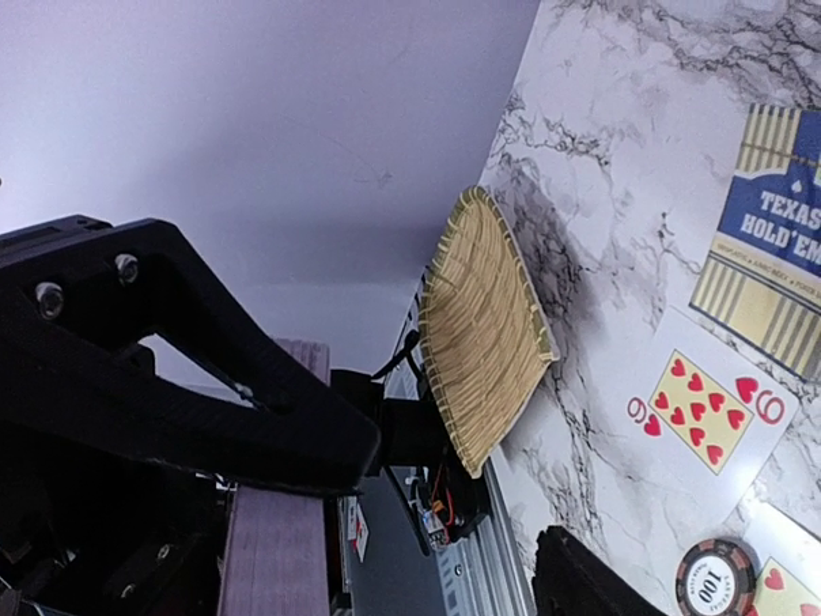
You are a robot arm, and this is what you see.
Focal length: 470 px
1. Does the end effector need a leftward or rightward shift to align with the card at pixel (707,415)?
right
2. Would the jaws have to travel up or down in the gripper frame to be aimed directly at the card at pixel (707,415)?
down
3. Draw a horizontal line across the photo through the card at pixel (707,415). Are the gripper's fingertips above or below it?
below
